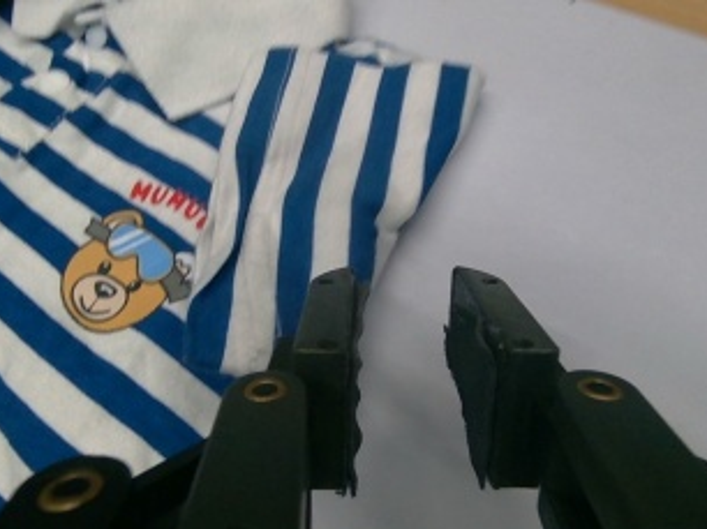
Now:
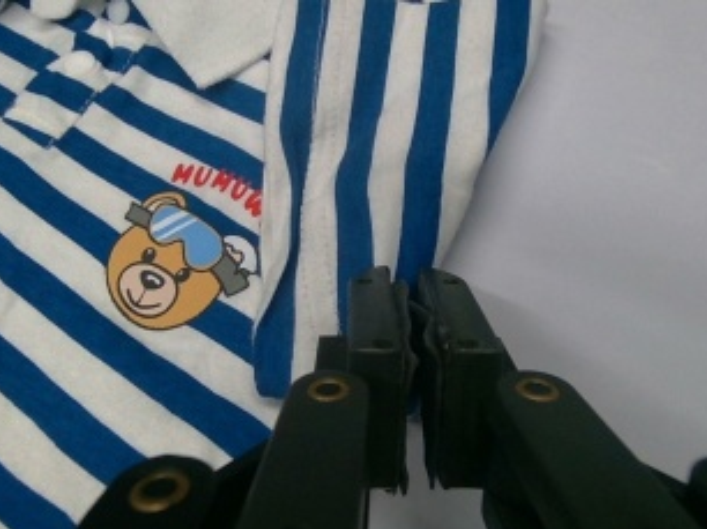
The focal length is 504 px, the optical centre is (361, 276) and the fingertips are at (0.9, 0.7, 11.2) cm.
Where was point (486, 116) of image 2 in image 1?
[421, 173]
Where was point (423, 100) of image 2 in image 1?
[369, 151]
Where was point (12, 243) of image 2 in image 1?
out of view
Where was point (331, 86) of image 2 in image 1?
[288, 121]
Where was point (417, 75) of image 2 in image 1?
[365, 127]
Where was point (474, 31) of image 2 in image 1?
[419, 96]
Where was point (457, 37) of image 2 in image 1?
[403, 99]
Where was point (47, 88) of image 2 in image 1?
[20, 102]
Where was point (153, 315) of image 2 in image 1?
[102, 320]
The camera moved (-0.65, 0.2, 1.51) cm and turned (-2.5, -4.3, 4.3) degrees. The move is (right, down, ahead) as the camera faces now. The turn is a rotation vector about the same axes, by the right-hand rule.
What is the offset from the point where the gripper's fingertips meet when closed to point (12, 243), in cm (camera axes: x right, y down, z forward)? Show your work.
Same point in image 1: out of view, so can't triangulate
Estimated depth ≈ 13.4 cm
Right of the camera = (x - centre x) × depth / focal length = (12 - 361) × 13.4 / 504 = -9.3 cm
Down from the camera = (y - centre y) × depth / focal length = (243 - 276) × 13.4 / 504 = -0.9 cm
Offset = (right, down, depth) - fingertips = (-9.3, -0.9, 13.4) - (0.9, 0.7, 11.2) = (-10.2, -1.6, 2.2) cm
If I closed now, would that point be between the fingertips? no
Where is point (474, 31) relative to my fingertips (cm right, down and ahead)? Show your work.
Same point in image 1: (419, 96)
Lens distortion: small
Without the rotation = (419, 96) rotated by (2.5, 4.3, -4.3) degrees = (444, 63)
Disparity in y = 63 - 31 = 32 px
Pixels from centre = 63 - 276 = -213 px
Depth = (focal length × move down - pixels from centre × move ahead) / disparity = (504 × 0.2 - (-213) × 1.51) / 32 = (100.8 - (-321.63)) / 32 = 422.43 / 32 = 13.2 cm
Right of the camera = (x - centre x) × depth / focal length = (474 - 361) × 13.2 / 504 = 3.0 cm
Down from the camera = (y - centre y) × depth / focal length = (31 - 276) × 13.2 / 504 = -6.4 cm
Offset = (right, down, depth) - fingertips = (3.0, -6.4, 13.2) - (0.9, 0.7, 11.2) = (2.1, -7.1, 2.0) cm
If I closed now, would that point be between the fingertips? no
